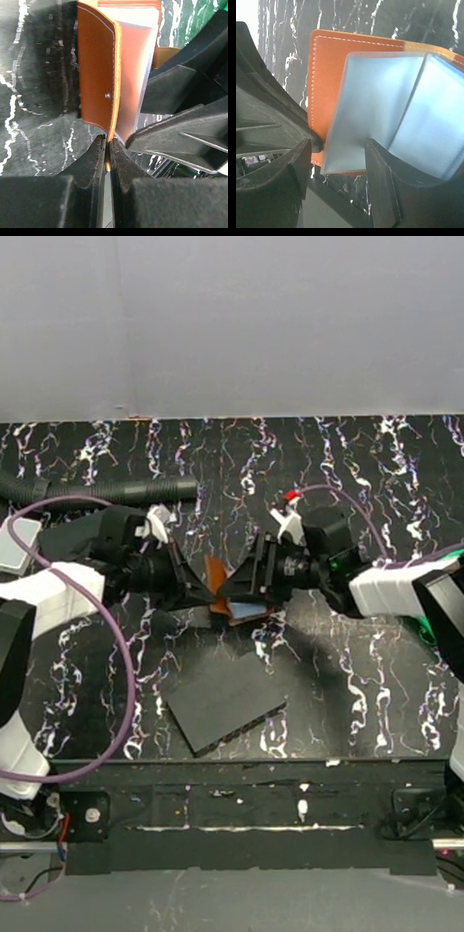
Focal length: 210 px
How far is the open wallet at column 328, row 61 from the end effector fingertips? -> 5.5 cm
